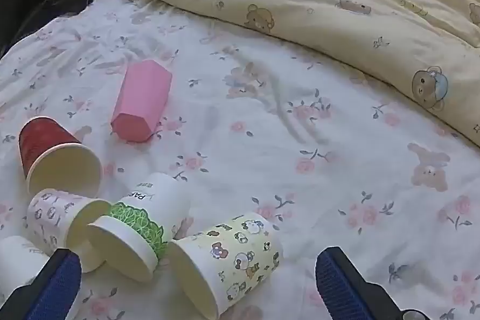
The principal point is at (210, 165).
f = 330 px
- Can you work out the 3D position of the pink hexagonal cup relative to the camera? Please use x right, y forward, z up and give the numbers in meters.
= (-0.065, 0.395, 0.083)
